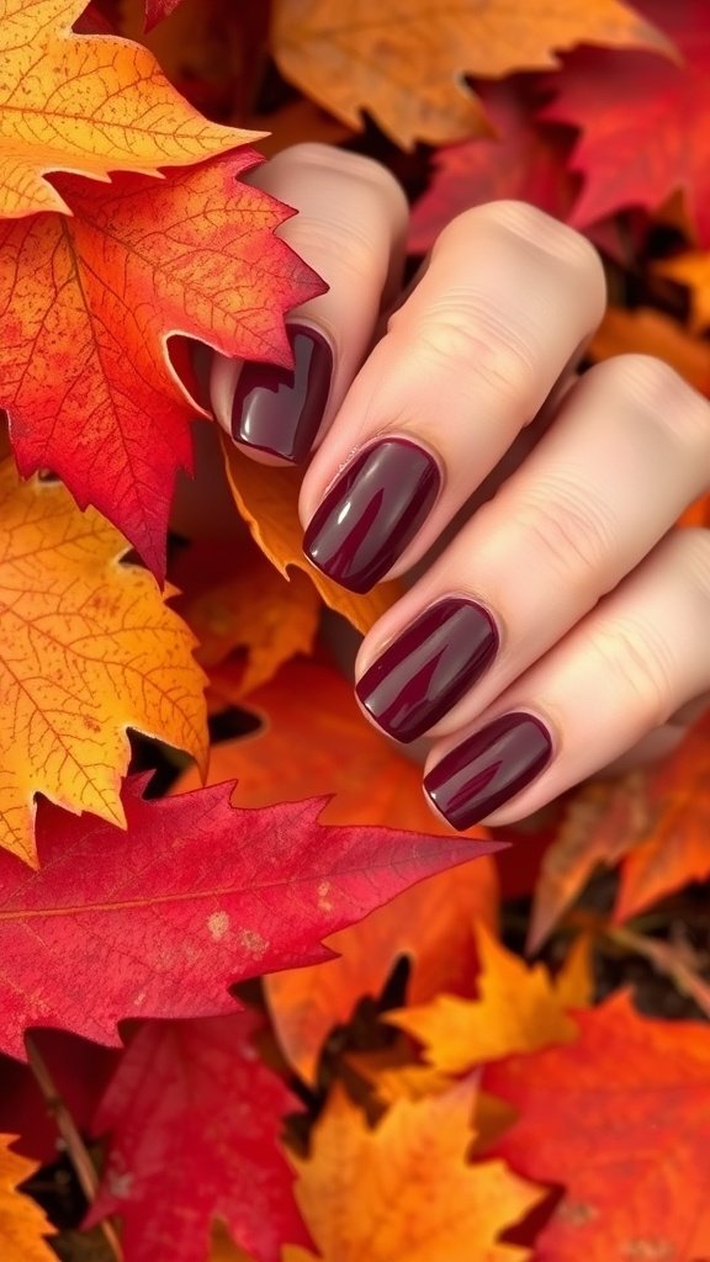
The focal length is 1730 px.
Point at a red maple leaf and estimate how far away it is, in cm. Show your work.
Location: (497, 164)
Opposite edges: (408, 243), (551, 126)
Size in pixels = sqrt((551 - 408)^2 + (243 - 126)^2) = 185 px
Physical size ≈ 2.3 cm
Distance from the camera = focal length * physical size / size in pixels = 1730 * 2.3 / 185 = 21.5 cm
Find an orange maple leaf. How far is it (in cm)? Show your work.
Location: (501, 1009)
Opposite edges: (419, 1040), (589, 975)
Size in pixels = sqrt((589 - 419)^2 + (1040 - 975)^2) = 182 px
Physical size ≈ 2.1 cm
Distance from the camera = focal length * physical size / size in pixels = 1730 * 2.1 / 182 = 20.0 cm
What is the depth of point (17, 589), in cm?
15.5
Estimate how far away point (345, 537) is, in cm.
15.8
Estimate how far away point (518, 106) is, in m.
0.22
